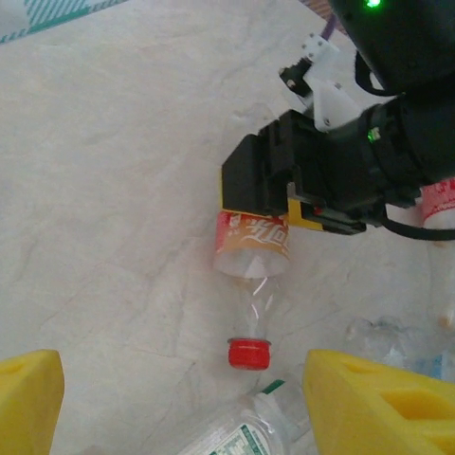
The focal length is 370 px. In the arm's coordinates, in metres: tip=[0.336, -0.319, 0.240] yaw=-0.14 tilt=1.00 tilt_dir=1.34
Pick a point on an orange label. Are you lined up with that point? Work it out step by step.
Orange label: pixel (252, 242)
Spot straight below the gripper: (141, 422)
Error right in the image ≈ 0.078 m
Error up in the image ≈ 0.122 m
Image right, in the arm's axes = (cos(yaw), sin(yaw)) = (cos(-0.14), sin(-0.14)) = (0.990, -0.140)
Image up, in the arm's axes = (-sin(yaw), cos(yaw)) = (0.140, 0.990)
Move = error right × image right + error up × image up = 0.078 × (0.990, -0.140) + 0.122 × (0.140, 0.990) = (0.094, 0.110) m
New position = tip + move = (0.336, -0.319) + (0.094, 0.110) = (0.430, -0.209) m
Length of the move = √(0.094² + 0.110²) = 0.145 m
Lined up (within 0.02 m)? 0.145 ≥ 0.02, so no
